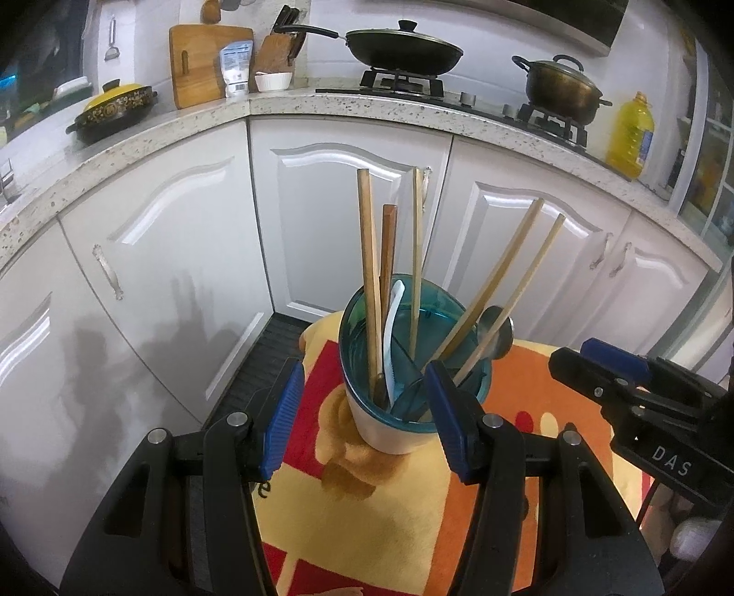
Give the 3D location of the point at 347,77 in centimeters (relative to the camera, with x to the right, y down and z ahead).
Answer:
(-5.9, -85.7, 84.2)

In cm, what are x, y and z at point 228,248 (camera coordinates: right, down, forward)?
(-32.9, -12.5, 62.7)

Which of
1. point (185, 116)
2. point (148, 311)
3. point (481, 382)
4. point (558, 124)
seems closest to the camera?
point (481, 382)

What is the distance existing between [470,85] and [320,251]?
824 millimetres

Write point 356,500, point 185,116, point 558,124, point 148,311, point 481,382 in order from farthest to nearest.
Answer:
1. point 558,124
2. point 148,311
3. point 185,116
4. point 356,500
5. point 481,382

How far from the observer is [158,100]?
51.8cm

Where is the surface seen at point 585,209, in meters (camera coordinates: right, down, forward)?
(0.471, -0.193, 0.441)

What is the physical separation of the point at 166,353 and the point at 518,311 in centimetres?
85.4

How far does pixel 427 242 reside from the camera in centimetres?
62.6

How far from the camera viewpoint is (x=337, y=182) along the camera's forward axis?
58.4cm

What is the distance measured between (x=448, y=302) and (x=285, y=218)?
573 millimetres

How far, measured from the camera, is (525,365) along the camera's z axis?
344 millimetres

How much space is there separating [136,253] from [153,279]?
0.069 metres

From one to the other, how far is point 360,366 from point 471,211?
0.456 meters

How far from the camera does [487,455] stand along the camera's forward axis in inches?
2.60

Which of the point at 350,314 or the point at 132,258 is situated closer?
the point at 350,314

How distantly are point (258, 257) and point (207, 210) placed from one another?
0.910 ft

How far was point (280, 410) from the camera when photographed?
0.086 metres

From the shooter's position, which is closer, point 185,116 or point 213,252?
point 185,116

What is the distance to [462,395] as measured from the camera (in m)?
0.093

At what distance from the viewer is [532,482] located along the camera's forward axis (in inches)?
8.84

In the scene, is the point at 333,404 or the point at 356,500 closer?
the point at 356,500

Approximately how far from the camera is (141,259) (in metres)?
0.369
